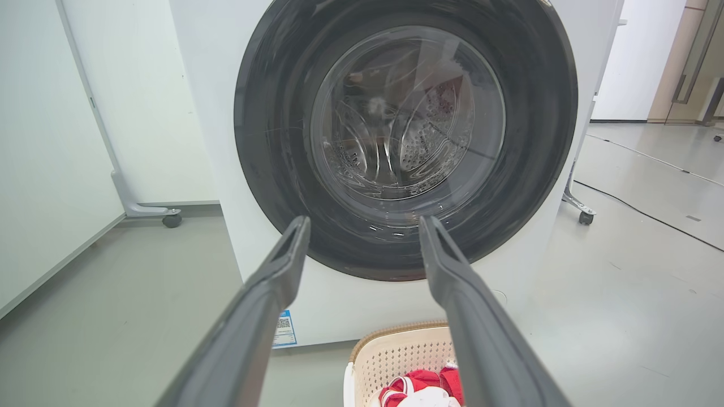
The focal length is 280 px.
Between point (244,206) and point (368,53), the greater distance from the camera belongs to point (244,206).
Point (629,354) and point (194,165) are 153.9 cm apart.
The estimated depth of point (629,354) from the camera is 62.2 cm.
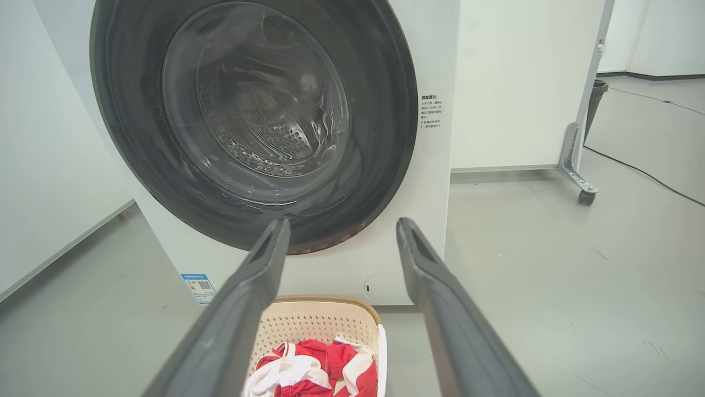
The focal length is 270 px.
Between point (583,212) and point (407,92), the greater distance from the camera belongs to point (583,212).
Point (137,291) and point (519,251) are 120.6 cm apart.
The estimated depth of point (614,183) from the camera is 101.8 cm.
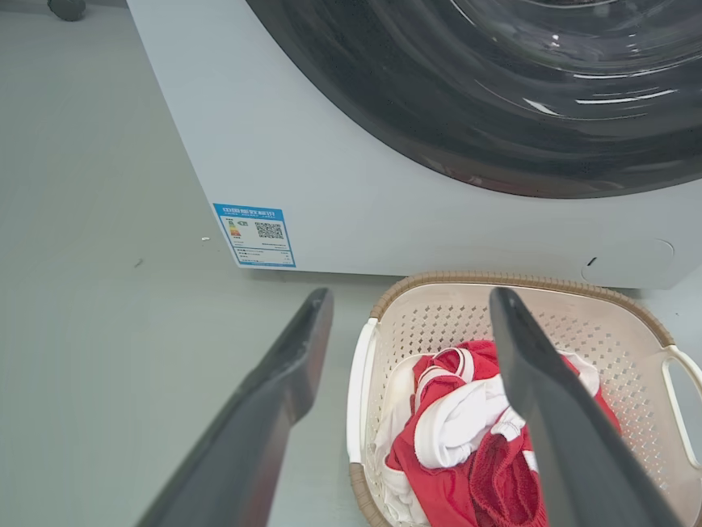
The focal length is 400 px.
Between point (237,234) and point (485,504), the greater distance from the camera belongs to point (237,234).
Point (275,169) and point (504,100) are 21.5 cm apart.
The estimated depth of point (10,99) from the camera is 76.5 cm.
